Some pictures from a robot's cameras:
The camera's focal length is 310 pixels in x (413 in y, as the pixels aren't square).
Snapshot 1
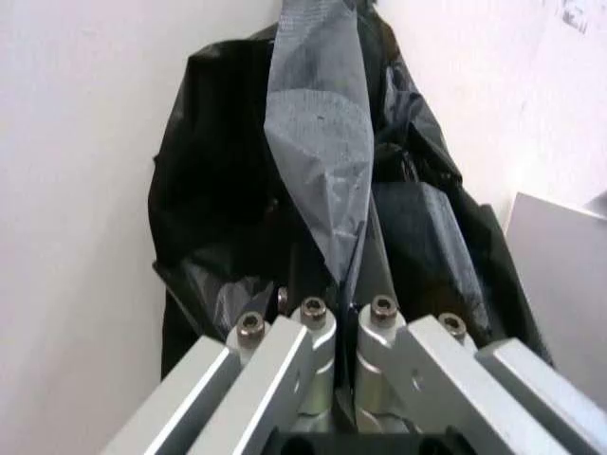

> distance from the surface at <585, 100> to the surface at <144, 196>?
Best guess: 86.1 cm.
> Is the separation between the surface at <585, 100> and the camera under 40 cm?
no
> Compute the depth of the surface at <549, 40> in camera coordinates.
Looks like 52.0 cm.
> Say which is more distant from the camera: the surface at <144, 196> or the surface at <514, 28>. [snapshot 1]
The surface at <514, 28>, it's more distant.
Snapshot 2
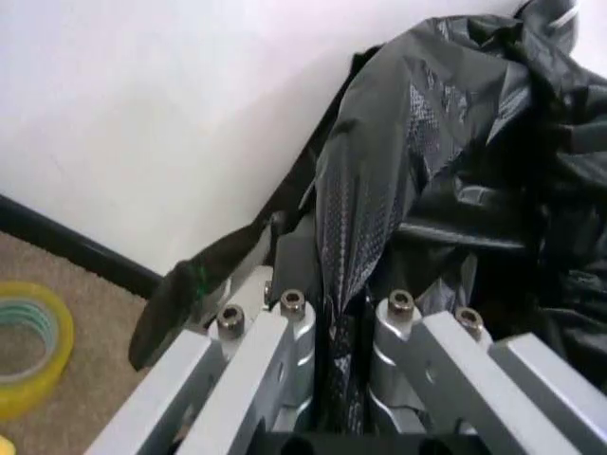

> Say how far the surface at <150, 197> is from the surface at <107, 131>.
Straight line: 8.5 cm.
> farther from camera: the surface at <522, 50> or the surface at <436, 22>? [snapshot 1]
I think the surface at <522, 50>.
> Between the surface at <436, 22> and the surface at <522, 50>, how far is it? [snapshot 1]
Around 22.1 cm.
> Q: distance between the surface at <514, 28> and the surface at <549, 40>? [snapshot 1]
Estimated: 12.1 cm.
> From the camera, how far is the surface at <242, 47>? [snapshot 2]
Around 35.1 cm.
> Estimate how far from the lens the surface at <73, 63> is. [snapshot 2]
34.4 cm.
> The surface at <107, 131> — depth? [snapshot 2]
Around 38.6 cm.
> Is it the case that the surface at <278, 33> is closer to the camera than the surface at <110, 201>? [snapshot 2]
yes
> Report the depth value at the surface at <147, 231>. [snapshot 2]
About 47.2 cm from the camera.
